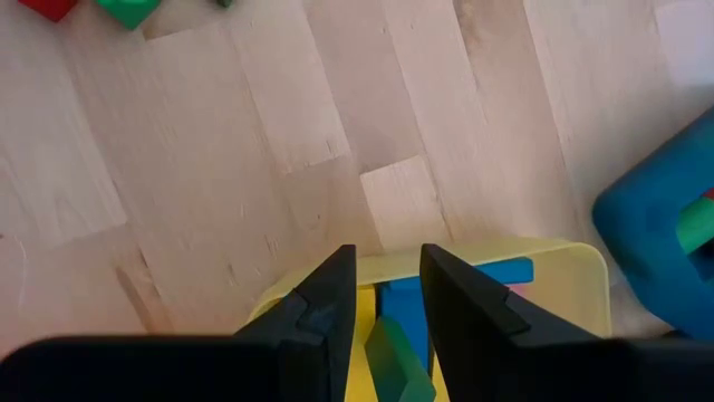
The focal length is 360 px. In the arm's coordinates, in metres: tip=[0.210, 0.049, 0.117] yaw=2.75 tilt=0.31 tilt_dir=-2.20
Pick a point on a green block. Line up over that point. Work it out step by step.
Green block: at (399, 375)
Spot straight below the gripper: (356, 215)
Error right in the image ≈ 0.013 m
Error up in the image ≈ -0.064 m
Image right, in the arm's axes = (cos(yaw), sin(yaw)) = (cos(2.75), sin(2.75)) = (-0.924, 0.382)
Image up, in the arm's axes = (-sin(yaw), cos(yaw)) = (-0.382, -0.924)
Move = error right * image right + error up * image up = 0.013 * (-0.924, 0.382) + (-0.064) * (-0.382, -0.924) = (0.012, 0.064) m
Goal = tip + move = (0.210, 0.049) + (0.012, 0.064) = (0.222, 0.113) m
Length of the move = sqrt(0.012^2 + 0.064^2) = 0.065 m
Lined up to begin with (within 0.02 m)? 0.065 >= 0.02, so no
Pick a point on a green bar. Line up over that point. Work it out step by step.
Green bar: at (695, 227)
Spot straight below the gripper: (356, 215)
Error right in the image ≈ 0.221 m
Error up in the image ≈ -0.007 m
Image right, in the arm's axes = (cos(yaw), sin(yaw)) = (cos(2.75), sin(2.75)) = (-0.924, 0.382)
Image up, in the arm's axes = (-sin(yaw), cos(yaw)) = (-0.382, -0.924)
Move = error right * image right + error up * image up = 0.221 * (-0.924, 0.382) + (-0.007) * (-0.382, -0.924) = (-0.202, 0.091) m
Goal = tip + move = (0.210, 0.049) + (-0.202, 0.091) = (0.008, 0.140) m
Length of the move = sqrt((-0.202)^2 + 0.091^2) = 0.222 m
Lined up to begin with (within 0.02 m)? 0.222 >= 0.02, so no
